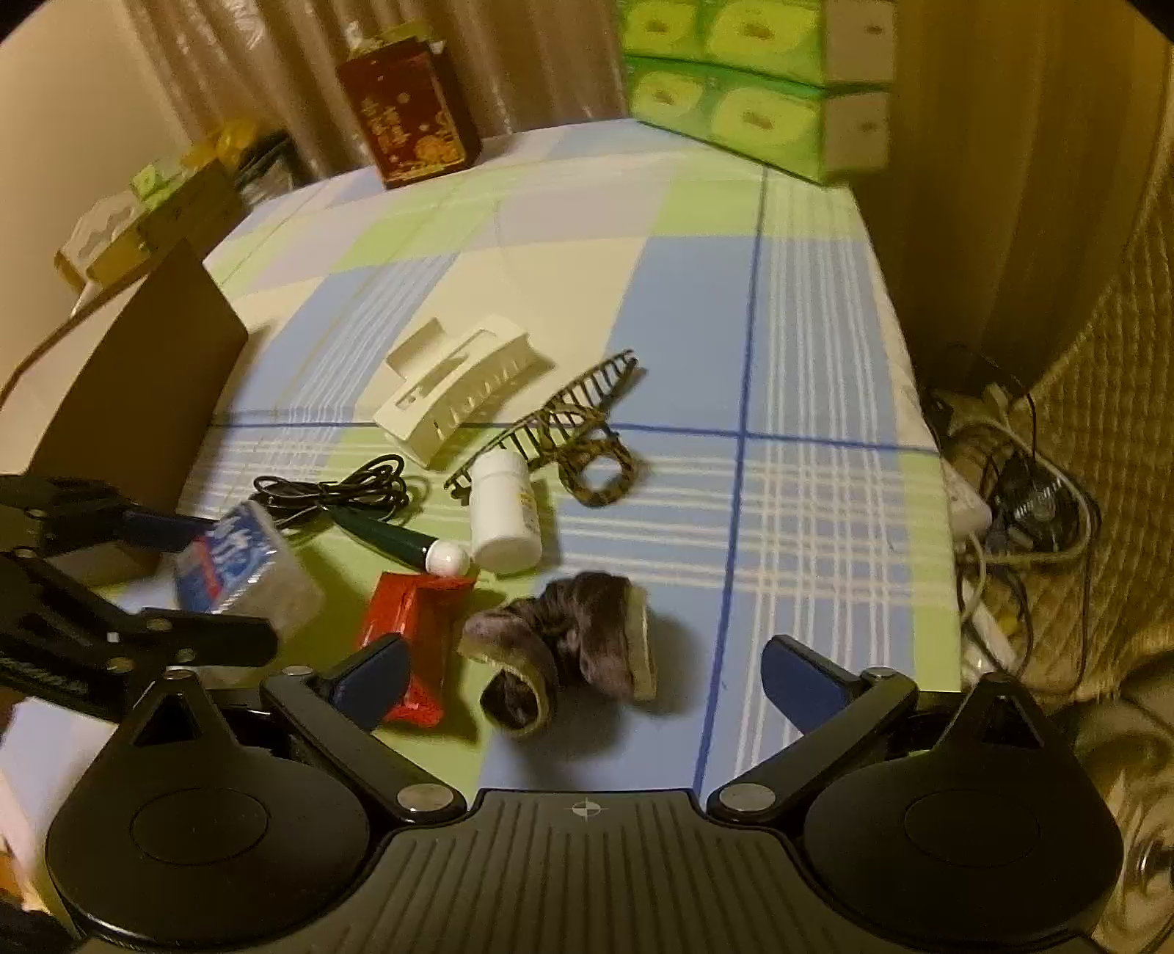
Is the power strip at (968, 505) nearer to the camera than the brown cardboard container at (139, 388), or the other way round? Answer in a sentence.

In the depth comparison of the brown cardboard container at (139, 388) and the power strip at (968, 505), the closer one is the brown cardboard container.

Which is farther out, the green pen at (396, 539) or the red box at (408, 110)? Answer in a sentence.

Between the green pen at (396, 539) and the red box at (408, 110), the more distant from the lens is the red box.

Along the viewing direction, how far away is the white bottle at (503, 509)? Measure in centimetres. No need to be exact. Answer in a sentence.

Along the camera's viewing axis, the white bottle at (503, 509) is 21 cm out.

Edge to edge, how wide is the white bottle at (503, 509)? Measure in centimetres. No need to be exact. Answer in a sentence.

To grasp the white bottle at (503, 509), the gripper must open about 3 cm.

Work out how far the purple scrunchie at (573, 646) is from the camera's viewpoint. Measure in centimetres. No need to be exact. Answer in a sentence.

The depth of the purple scrunchie at (573, 646) is 17 cm.

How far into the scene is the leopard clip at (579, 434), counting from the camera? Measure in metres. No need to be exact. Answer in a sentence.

The leopard clip at (579, 434) is at a depth of 0.25 m.

